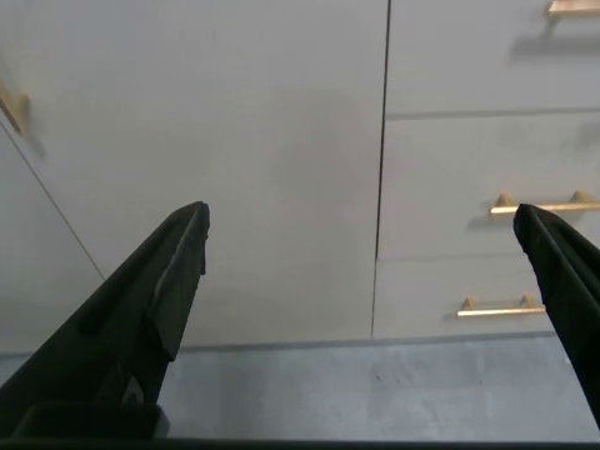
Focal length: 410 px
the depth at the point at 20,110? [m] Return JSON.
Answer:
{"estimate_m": 0.402}
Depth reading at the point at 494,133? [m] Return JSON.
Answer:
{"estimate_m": 0.394}
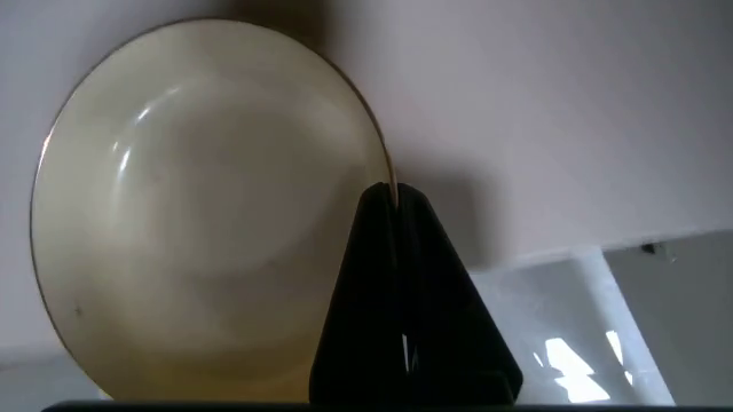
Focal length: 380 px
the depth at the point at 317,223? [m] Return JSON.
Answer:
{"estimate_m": 0.165}
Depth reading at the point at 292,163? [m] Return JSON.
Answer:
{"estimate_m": 0.163}
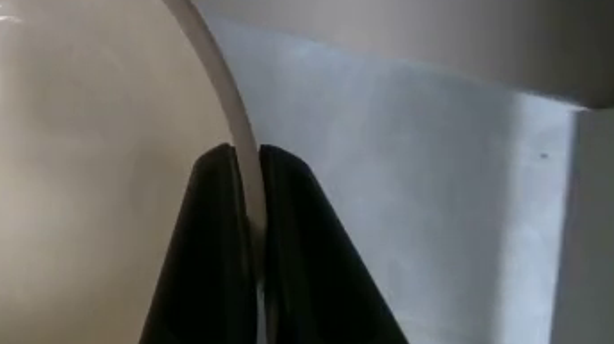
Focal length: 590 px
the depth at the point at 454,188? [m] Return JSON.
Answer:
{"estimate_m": 0.605}
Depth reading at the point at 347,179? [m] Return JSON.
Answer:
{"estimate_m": 0.605}
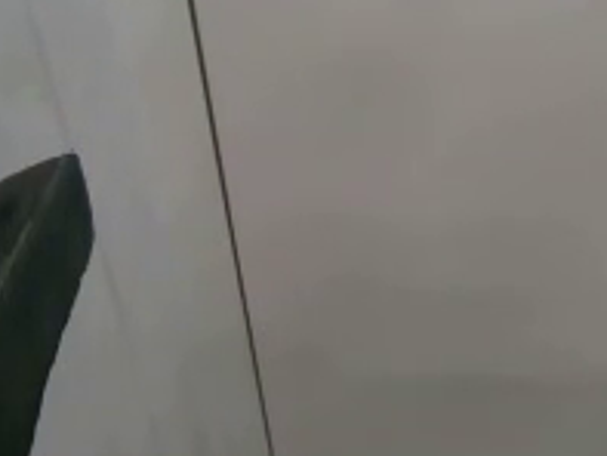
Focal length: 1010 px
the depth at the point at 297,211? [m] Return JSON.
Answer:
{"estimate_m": 0.518}
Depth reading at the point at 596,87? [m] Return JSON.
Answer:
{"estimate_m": 0.449}
